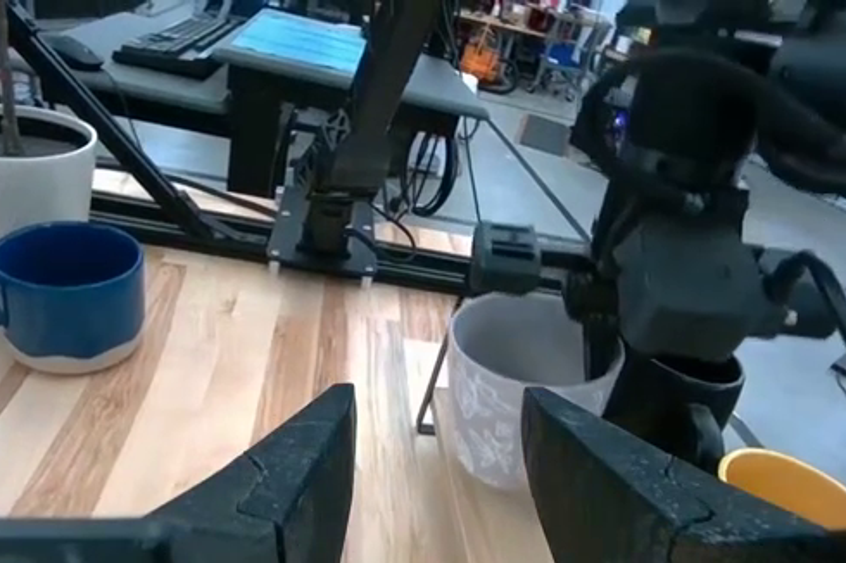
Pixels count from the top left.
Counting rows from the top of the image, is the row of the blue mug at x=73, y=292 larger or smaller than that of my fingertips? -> The row number is smaller for the blue mug at x=73, y=292.
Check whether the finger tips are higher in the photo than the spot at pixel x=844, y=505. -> Yes.
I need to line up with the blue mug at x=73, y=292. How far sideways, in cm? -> Best guess: 25.2cm left.
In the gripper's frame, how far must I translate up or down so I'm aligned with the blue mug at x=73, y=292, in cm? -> Shift 7.7cm down.
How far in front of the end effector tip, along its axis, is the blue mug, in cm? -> 30.4cm.
